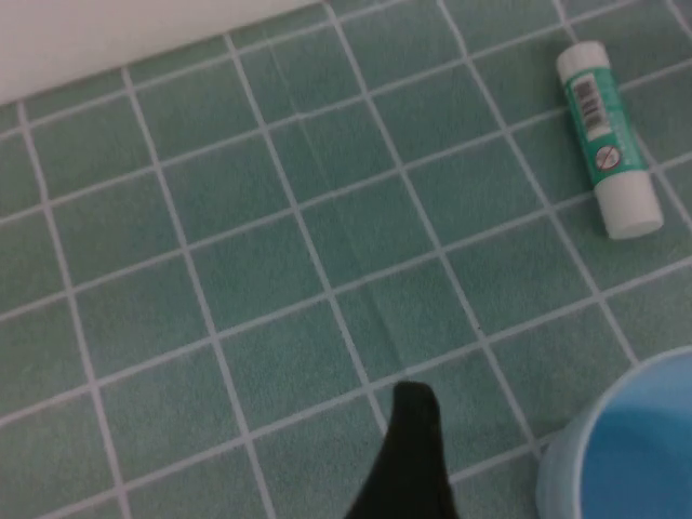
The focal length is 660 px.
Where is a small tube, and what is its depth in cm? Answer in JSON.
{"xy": [625, 195], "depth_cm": 27.1}
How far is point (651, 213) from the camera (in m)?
0.269
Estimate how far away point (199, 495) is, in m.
0.253
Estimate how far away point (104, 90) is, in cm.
32.7
